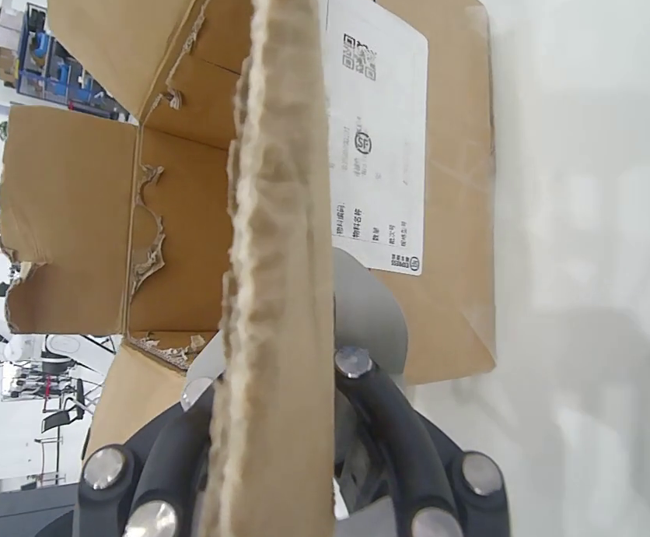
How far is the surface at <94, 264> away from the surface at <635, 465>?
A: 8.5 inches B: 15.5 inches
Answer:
B
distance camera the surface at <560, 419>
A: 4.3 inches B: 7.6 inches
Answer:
B
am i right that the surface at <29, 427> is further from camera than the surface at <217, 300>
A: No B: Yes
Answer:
B
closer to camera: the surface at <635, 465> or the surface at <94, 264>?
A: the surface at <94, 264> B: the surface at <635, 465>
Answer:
B
